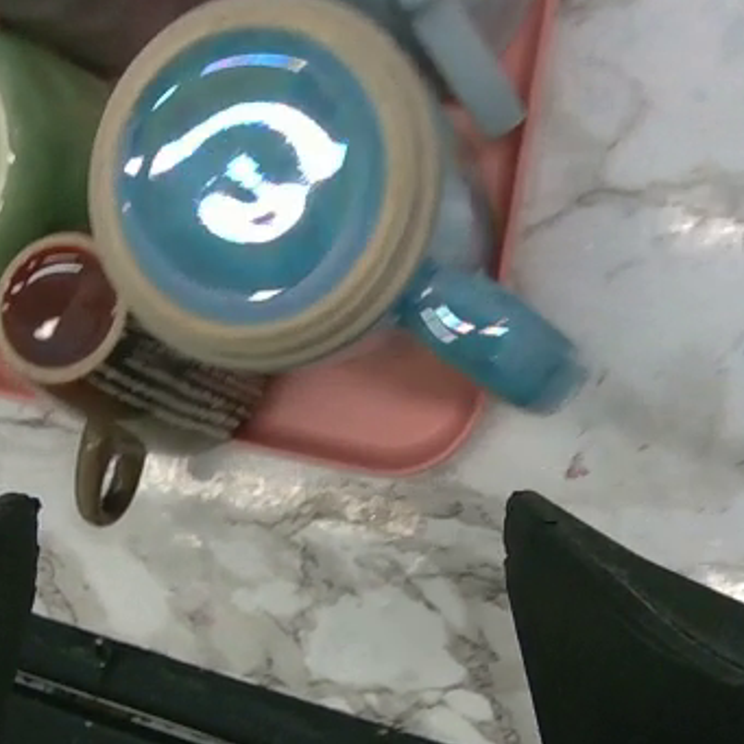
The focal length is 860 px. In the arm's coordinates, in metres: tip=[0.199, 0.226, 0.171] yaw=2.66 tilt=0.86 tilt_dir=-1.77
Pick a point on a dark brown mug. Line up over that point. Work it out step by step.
Dark brown mug: at (145, 398)
Where the gripper would land: (424, 437)
Error right in the picture ≈ -0.067 m
Error up in the picture ≈ 0.017 m
Picture right, in the arm's axes = (cos(yaw), sin(yaw)) = (cos(2.66), sin(2.66)) = (-0.886, 0.463)
Picture up, in the arm's axes = (-sin(yaw), cos(yaw)) = (-0.463, -0.886)
Move = error right × picture right + error up × picture up = -0.067 × (-0.886, 0.463) + 0.017 × (-0.463, -0.886) = (0.051, -0.046) m
New position = tip + move = (0.199, 0.226) + (0.051, -0.046) = (0.250, 0.180) m
Length of the move = √(0.051² + (-0.046)²) = 0.069 m
Lined up already (within 0.02 m)? 0.069 ≥ 0.02, so no
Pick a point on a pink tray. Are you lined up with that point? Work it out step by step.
Pink tray: at (387, 411)
Where the gripper would land: (424, 437)
Error right in the picture ≈ -0.013 m
Error up in the picture ≈ 0.009 m
Picture right, in the arm's axes = (cos(yaw), sin(yaw)) = (cos(2.66), sin(2.66)) = (-0.886, 0.463)
Picture up, in the arm's axes = (-sin(yaw), cos(yaw)) = (-0.463, -0.886)
Move = error right × picture right + error up × picture up = -0.013 × (-0.886, 0.463) + 0.009 × (-0.463, -0.886) = (0.007, -0.014) m
New position = tip + move = (0.199, 0.226) + (0.007, -0.014) = (0.206, 0.212) m
Length of the move = √(0.007² + (-0.014)²) = 0.016 m
Lined up (within 0.02 m)? 0.016 < 0.02, so yes
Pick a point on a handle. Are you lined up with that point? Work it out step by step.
Handle: at (459, 51)
Where the gripper would land: (424, 437)
Error right in the picture ≈ 0.020 m
Error up in the picture ≈ 0.109 m
Picture right, in the arm's axes = (cos(yaw), sin(yaw)) = (cos(2.66), sin(2.66)) = (-0.886, 0.463)
Picture up, in the arm's axes = (-sin(yaw), cos(yaw)) = (-0.463, -0.886)
Move = error right × picture right + error up × picture up = 0.020 × (-0.886, 0.463) + 0.109 × (-0.463, -0.886) = (-0.068, -0.087) m
New position = tip + move = (0.199, 0.226) + (-0.068, -0.087) = (0.131, 0.139) m
Length of the move = √((-0.068)² + (-0.087)²) = 0.110 m
Lined up (within 0.02 m)? 0.110 ≥ 0.02, so no
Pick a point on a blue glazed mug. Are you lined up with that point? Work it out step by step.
Blue glazed mug: at (284, 208)
Where the gripper would land: (424, 437)
Error right in the picture ≈ -0.010 m
Error up in the picture ≈ 0.059 m
Picture right, in the arm's axes = (cos(yaw), sin(yaw)) = (cos(2.66), sin(2.66)) = (-0.886, 0.463)
Picture up, in the arm's axes = (-sin(yaw), cos(yaw)) = (-0.463, -0.886)
Move = error right × picture right + error up × picture up = -0.010 × (-0.886, 0.463) + 0.059 × (-0.463, -0.886) = (-0.018, -0.057) m
New position = tip + move = (0.199, 0.226) + (-0.018, -0.057) = (0.181, 0.169) m
Length of the move = √((-0.018)² + (-0.057)²) = 0.060 m
Lined up (within 0.02 m)? 0.060 ≥ 0.02, so no
